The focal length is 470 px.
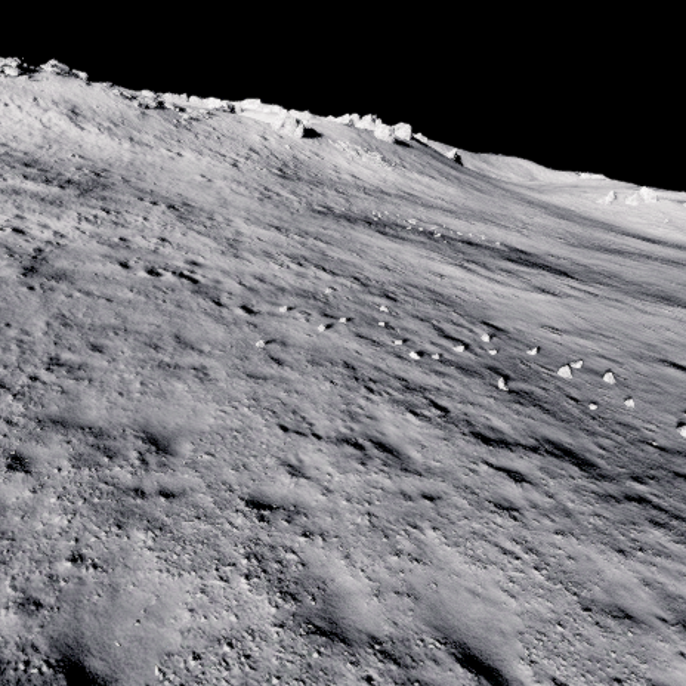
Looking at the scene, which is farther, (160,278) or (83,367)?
(160,278)

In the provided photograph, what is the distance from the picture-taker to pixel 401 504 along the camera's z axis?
737 centimetres

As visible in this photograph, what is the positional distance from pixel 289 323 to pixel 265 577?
8995 mm

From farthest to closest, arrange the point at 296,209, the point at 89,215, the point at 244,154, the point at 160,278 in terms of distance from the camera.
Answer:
the point at 244,154, the point at 296,209, the point at 89,215, the point at 160,278

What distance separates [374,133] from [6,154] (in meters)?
55.6

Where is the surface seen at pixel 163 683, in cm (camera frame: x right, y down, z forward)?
(-177, 336, 432)

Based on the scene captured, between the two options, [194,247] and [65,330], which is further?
[194,247]

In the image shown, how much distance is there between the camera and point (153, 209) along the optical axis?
960 inches

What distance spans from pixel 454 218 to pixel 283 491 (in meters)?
41.0

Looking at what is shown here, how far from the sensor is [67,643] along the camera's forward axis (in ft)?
14.9

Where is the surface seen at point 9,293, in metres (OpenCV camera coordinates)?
(-8.70, -1.24, 12.56)

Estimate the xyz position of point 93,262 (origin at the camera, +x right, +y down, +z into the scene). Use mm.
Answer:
(-8179, -2571, 15918)

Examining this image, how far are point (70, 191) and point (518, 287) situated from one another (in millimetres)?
22847

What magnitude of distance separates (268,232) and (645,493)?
2011 centimetres

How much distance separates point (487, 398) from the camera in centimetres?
1154

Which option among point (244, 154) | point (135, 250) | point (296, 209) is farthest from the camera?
point (244, 154)

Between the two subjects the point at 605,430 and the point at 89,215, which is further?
the point at 89,215

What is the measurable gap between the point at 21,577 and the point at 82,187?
25655 mm

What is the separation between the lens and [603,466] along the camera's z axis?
31.2 ft

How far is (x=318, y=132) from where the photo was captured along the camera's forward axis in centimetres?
6590

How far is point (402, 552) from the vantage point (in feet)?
21.1

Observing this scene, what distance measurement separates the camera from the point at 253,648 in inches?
189

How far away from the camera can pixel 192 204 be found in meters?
27.4
